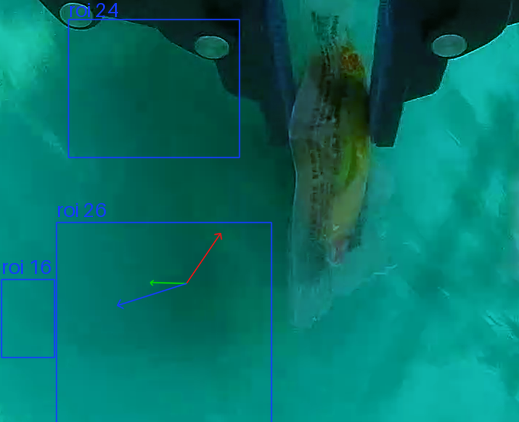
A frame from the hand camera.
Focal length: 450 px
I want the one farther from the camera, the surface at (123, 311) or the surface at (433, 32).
The surface at (123, 311).
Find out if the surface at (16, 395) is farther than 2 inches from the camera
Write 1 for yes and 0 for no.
1
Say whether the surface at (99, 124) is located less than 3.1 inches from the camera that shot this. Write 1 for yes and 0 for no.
0
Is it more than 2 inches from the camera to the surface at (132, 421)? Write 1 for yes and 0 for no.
1
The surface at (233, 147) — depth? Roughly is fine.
5 inches.
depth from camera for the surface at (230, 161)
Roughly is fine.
5 inches.
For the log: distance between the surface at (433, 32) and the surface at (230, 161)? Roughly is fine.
3 inches.
